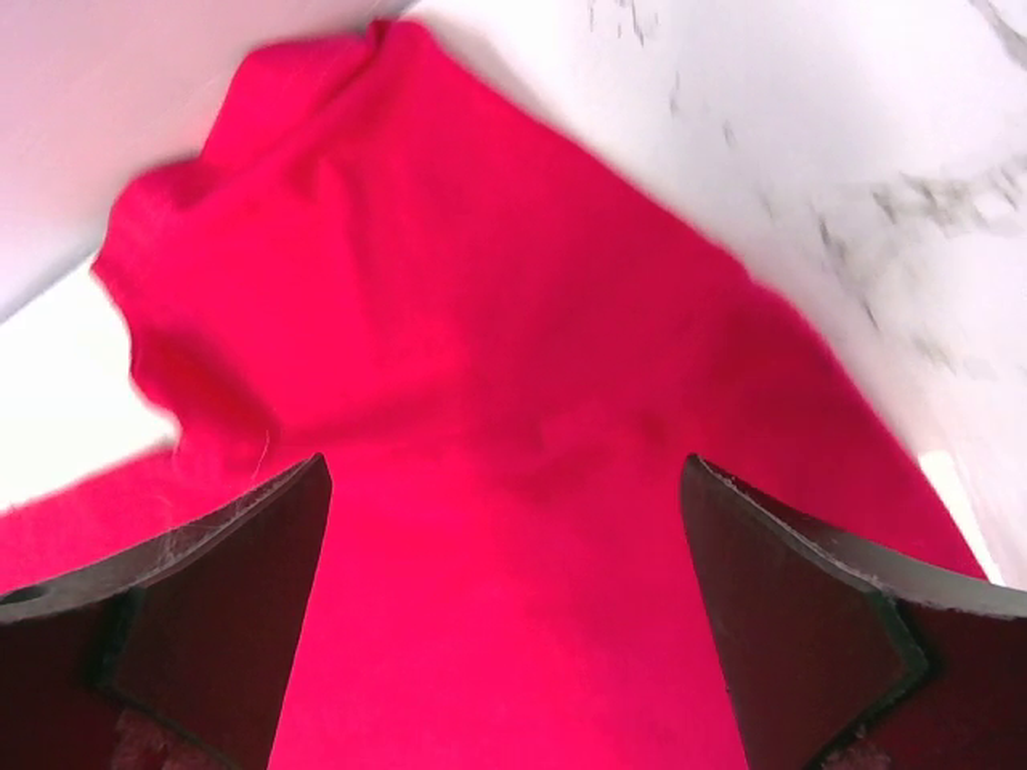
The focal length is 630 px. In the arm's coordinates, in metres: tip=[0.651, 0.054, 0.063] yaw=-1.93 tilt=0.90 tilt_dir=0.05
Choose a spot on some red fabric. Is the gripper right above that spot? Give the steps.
Red fabric: pixel (390, 279)
Going straight down, the gripper lands at: (557, 451)
Error right in the picture ≈ -0.057 m
Error up in the picture ≈ 0.052 m
Picture right, in the arm's axes = (cos(yaw), sin(yaw)) = (cos(-1.93), sin(-1.93)) = (-0.352, -0.936)
Picture up, in the arm's axes = (-sin(yaw), cos(yaw)) = (0.936, -0.352)
Move = error right × picture right + error up × picture up = -0.057 × (-0.352, -0.936) + 0.052 × (0.936, -0.352) = (0.069, 0.035) m
Goal = tip + move = (0.651, 0.054) + (0.069, 0.035) = (0.720, 0.089) m
Length of the move = √(0.069² + 0.035²) = 0.077 m
Lined up (within 0.02 m)? 0.077 ≥ 0.02, so no
